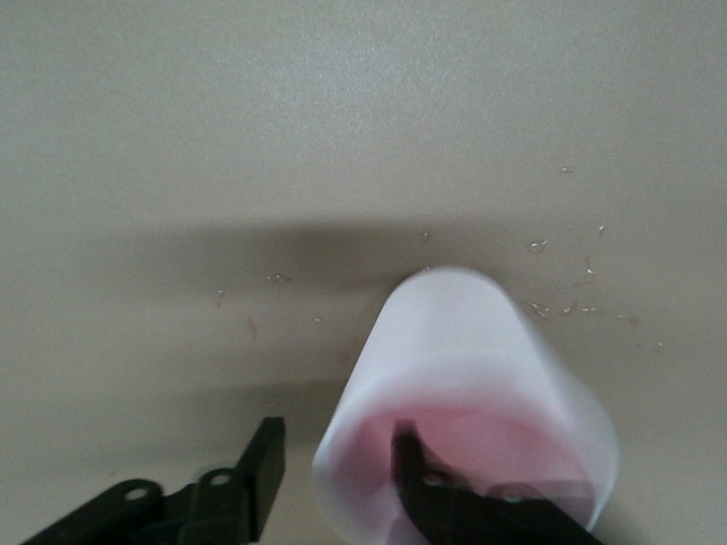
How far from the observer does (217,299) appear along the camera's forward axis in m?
0.19

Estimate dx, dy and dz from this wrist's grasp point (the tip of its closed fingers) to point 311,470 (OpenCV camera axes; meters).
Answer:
(-0.017, 0.033, 0.051)

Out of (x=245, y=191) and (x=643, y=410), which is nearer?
(x=245, y=191)

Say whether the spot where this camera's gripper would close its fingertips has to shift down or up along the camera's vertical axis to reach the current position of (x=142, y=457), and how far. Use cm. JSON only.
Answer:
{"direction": "down", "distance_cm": 2.5}

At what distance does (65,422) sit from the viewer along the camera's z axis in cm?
20.5

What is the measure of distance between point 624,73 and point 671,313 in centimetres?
10.7

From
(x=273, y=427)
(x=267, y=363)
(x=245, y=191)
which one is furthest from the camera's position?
(x=267, y=363)

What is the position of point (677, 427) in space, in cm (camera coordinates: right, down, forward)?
(15.2, 7.3, 21.3)

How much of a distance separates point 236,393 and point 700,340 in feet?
0.70

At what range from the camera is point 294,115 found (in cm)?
17.0

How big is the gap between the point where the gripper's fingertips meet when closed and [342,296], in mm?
60

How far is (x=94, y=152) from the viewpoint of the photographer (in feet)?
0.56

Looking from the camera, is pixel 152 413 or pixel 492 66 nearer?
pixel 492 66

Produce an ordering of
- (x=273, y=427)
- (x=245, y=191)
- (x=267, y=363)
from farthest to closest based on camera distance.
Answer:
(x=267, y=363)
(x=245, y=191)
(x=273, y=427)

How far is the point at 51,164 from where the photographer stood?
173mm

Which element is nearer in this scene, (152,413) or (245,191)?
(245,191)

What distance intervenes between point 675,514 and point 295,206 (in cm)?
24.8

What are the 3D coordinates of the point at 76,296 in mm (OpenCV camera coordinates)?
(-125, 8, 188)

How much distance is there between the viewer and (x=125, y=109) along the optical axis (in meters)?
0.17

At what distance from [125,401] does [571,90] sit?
234 millimetres

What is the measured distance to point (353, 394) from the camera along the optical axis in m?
0.14

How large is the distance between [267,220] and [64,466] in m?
0.16

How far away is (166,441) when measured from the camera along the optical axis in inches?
8.21

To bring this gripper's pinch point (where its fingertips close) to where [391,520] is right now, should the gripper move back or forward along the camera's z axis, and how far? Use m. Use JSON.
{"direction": "back", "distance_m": 0.035}

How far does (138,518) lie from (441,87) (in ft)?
0.55

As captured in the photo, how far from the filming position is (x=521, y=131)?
0.17 m

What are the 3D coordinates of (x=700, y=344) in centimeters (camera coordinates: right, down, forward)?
(15.4, 3.1, 20.1)
